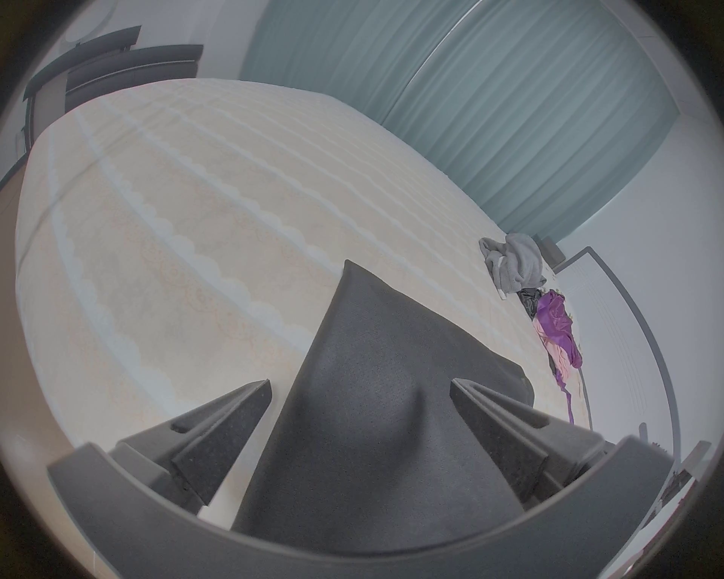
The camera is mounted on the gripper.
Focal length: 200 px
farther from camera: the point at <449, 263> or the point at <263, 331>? The point at <449, 263>.
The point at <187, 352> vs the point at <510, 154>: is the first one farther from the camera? No.
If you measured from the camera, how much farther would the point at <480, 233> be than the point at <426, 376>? 446mm.
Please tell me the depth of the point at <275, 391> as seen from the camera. 104mm.
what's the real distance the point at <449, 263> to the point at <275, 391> 307mm.
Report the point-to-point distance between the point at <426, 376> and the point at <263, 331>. 123mm.
